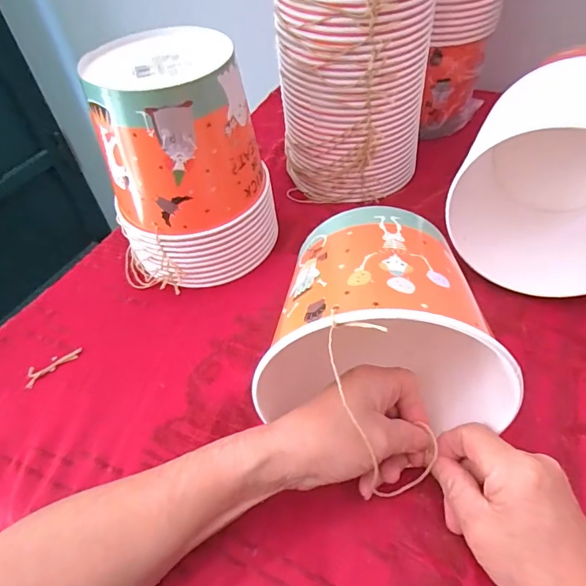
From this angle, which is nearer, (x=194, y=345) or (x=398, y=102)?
(x=194, y=345)

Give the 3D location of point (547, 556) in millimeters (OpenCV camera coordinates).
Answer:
(135, 139, 231)

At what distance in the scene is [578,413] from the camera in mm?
342

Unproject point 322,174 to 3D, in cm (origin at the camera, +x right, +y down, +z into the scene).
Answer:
(3.5, -14.5, 53.1)

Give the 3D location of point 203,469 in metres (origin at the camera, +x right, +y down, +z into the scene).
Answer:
(-0.055, 0.108, 0.267)

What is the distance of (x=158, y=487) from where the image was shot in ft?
0.883

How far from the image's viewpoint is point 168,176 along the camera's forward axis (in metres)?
0.379

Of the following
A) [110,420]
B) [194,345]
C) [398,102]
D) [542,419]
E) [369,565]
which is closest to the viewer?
[369,565]

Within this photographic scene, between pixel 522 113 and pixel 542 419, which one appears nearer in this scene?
pixel 542 419

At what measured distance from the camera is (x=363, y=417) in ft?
0.894

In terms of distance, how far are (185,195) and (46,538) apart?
0.272 metres

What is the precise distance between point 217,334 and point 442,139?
1.435 ft

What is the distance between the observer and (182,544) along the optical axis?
27.0cm

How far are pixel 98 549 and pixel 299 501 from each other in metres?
0.131

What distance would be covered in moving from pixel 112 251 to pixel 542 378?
1.546 ft

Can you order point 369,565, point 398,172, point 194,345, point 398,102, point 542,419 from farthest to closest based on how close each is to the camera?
point 398,172, point 398,102, point 194,345, point 542,419, point 369,565

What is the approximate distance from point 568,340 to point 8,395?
0.505 metres

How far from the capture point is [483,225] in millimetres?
457

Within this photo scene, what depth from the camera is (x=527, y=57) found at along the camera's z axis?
1.987 ft

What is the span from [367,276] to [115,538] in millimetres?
214

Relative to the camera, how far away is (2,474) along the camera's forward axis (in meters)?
0.351

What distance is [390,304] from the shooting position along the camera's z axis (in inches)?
9.37

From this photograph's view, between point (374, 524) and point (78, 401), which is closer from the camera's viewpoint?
point (374, 524)
